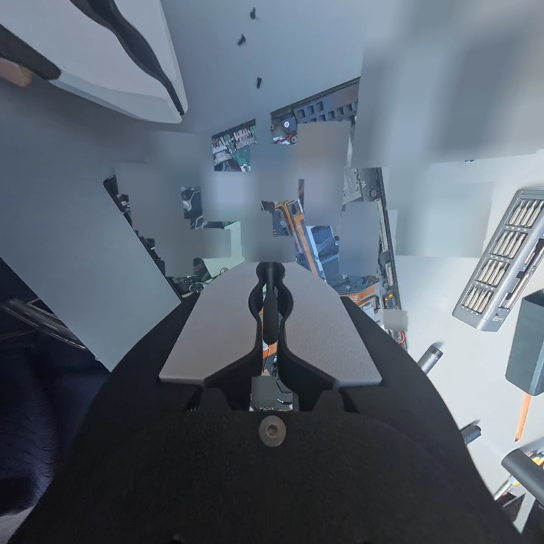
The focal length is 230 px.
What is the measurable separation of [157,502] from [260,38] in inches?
9.31

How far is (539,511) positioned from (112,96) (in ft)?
17.913

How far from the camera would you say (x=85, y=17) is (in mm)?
79

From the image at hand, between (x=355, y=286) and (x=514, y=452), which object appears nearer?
(x=355, y=286)

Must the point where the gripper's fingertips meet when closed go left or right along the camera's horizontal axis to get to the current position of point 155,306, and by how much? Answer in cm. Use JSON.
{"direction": "left", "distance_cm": 10.6}

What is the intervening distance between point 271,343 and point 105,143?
0.177 meters

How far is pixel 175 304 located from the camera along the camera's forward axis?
0.696 ft

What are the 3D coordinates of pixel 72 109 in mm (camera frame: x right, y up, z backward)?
(-129, 106, -148)

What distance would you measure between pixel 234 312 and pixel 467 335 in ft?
1.361

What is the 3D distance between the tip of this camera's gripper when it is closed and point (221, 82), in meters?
0.133

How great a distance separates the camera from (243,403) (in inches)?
10.02

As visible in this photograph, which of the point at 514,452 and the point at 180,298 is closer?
the point at 180,298

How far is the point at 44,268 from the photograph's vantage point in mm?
175

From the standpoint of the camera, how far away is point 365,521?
0.038 metres

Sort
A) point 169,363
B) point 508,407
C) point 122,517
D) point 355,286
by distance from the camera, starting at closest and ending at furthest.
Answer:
point 122,517 < point 169,363 < point 355,286 < point 508,407

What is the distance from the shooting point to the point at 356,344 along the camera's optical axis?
74 mm

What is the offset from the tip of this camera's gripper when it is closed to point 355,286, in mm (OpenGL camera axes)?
(92, -24, -106)

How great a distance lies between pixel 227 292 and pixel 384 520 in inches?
2.99

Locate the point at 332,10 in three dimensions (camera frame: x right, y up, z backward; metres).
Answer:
(0.044, 0.189, -0.164)

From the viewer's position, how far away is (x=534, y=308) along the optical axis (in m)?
0.336

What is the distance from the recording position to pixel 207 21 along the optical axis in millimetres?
149

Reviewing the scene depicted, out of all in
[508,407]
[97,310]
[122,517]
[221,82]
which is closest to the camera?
[122,517]

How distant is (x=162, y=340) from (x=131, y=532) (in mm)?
44

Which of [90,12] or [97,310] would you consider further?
[97,310]

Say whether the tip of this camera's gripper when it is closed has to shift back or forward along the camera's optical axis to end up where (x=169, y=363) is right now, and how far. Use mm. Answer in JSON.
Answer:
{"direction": "back", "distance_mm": 77}

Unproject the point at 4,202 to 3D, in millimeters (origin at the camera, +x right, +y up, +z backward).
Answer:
(-182, 47, -155)

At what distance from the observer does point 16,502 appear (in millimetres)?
254
